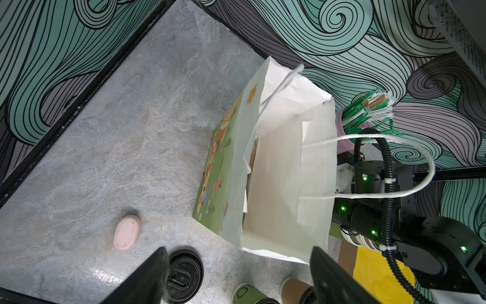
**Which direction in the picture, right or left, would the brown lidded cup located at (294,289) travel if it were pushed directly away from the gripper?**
right

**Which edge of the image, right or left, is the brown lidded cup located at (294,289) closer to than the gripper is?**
right

